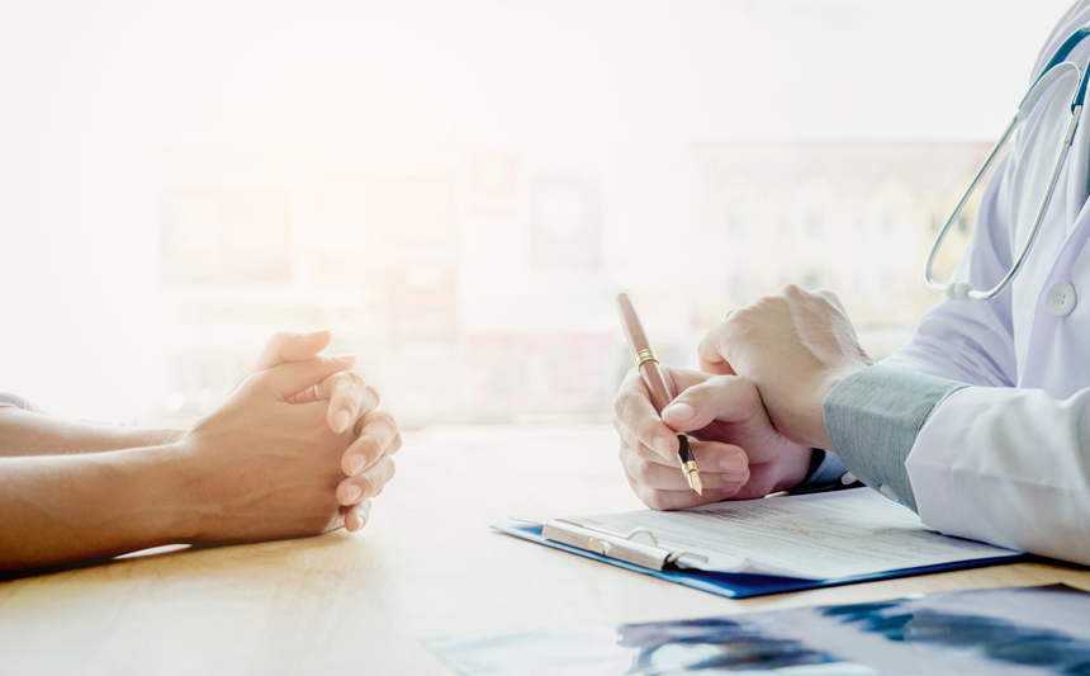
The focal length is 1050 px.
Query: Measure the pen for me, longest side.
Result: 15.9cm
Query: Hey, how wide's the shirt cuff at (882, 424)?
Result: 7.5cm
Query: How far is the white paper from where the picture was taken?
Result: 63.3cm
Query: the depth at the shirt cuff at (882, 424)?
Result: 65.3cm
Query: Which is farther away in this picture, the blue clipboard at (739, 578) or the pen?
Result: the pen
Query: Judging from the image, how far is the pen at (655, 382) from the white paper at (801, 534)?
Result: 17.5cm
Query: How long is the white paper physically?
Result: 26.9cm
